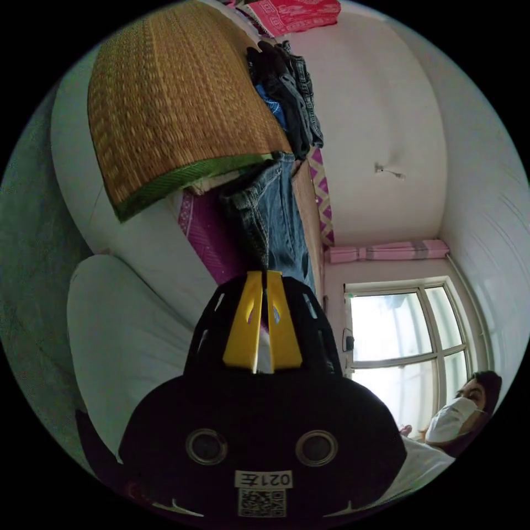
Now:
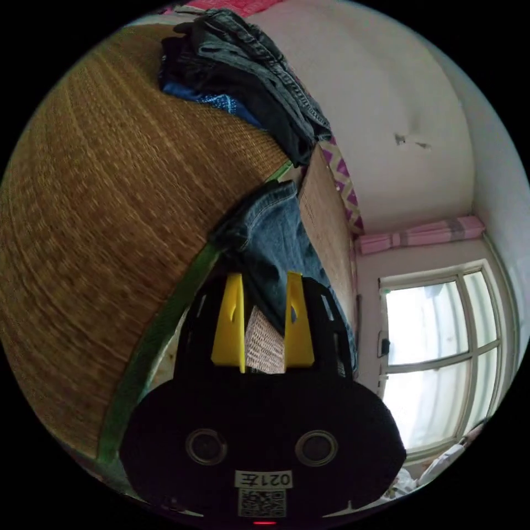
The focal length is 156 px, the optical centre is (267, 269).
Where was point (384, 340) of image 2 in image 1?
[348, 337]
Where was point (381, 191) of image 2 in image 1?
[354, 209]
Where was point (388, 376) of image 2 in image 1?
[354, 370]
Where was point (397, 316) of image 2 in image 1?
[360, 318]
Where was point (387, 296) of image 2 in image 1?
[351, 299]
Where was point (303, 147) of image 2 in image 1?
[304, 147]
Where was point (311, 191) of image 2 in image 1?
[300, 183]
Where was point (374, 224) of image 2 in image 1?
[344, 238]
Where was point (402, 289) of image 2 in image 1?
[365, 296]
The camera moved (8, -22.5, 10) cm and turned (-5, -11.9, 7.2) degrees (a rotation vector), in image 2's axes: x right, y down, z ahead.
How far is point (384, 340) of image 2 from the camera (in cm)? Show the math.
In image 1: (348, 337)
Lens distortion: too large to triangulate
Estimated depth ≈ 122.0 cm
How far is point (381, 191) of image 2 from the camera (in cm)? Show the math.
In image 1: (354, 209)
Lens distortion: too large to triangulate
Estimated depth ≈ 150.5 cm
